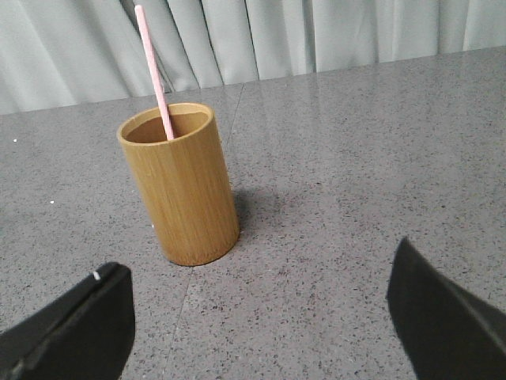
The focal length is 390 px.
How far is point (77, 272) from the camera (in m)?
0.386
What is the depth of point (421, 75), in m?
0.645
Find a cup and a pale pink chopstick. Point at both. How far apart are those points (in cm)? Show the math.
Cup: pixel (179, 173), depth ≈ 31.0 cm
Pale pink chopstick: pixel (156, 89), depth ≈ 34.0 cm
Gap across the image ≈ 7.8 cm
Depth gap = 34.0 - 31.0 = 3.0 cm
Straight-line distance = √(gap across the image² + depth gap²) = √(7.8² + 3.0²) = 8.4 cm
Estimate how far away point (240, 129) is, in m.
0.591
